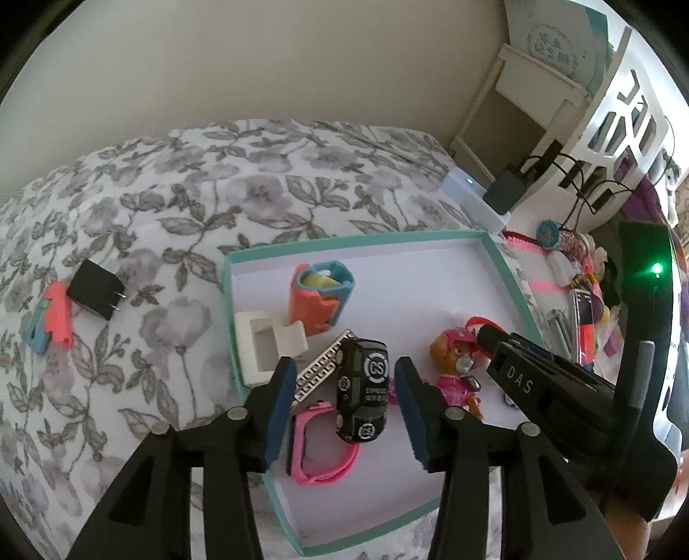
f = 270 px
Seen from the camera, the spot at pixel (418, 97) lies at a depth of 38.9 cm.
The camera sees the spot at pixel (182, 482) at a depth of 5.3 cm.
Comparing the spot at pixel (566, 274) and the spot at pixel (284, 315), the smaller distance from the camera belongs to the spot at pixel (284, 315).
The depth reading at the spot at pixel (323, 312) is 16.9 cm.
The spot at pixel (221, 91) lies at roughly 29.5 cm from the camera.
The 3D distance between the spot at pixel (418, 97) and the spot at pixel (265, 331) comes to 50.1 cm.
